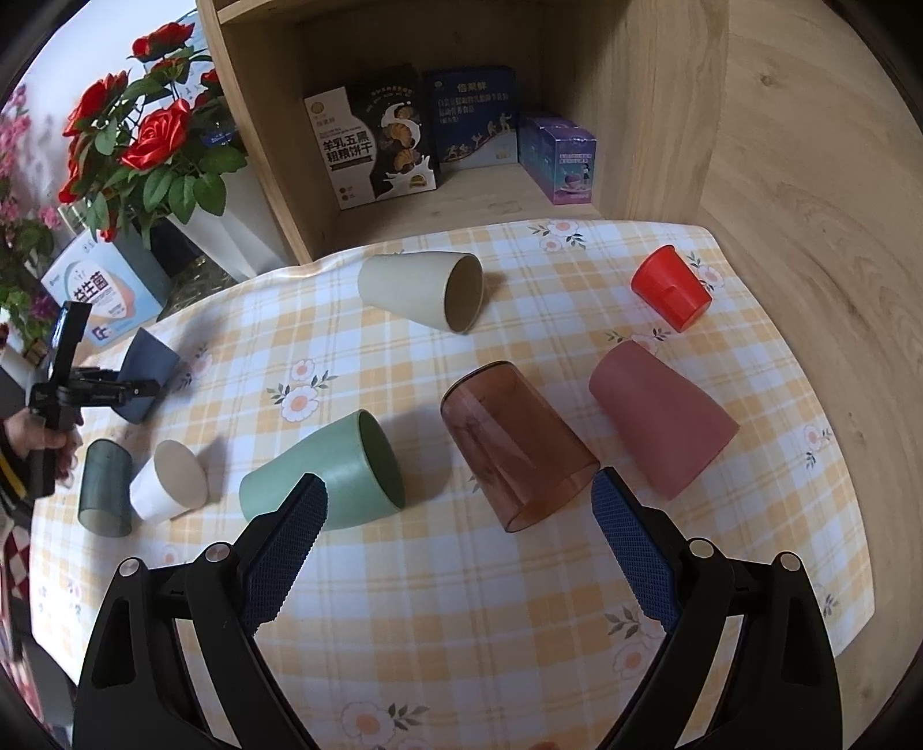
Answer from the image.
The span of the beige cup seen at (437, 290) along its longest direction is 0.117 m.
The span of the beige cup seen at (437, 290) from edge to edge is 0.061 m.
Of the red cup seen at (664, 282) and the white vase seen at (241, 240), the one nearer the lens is the red cup.
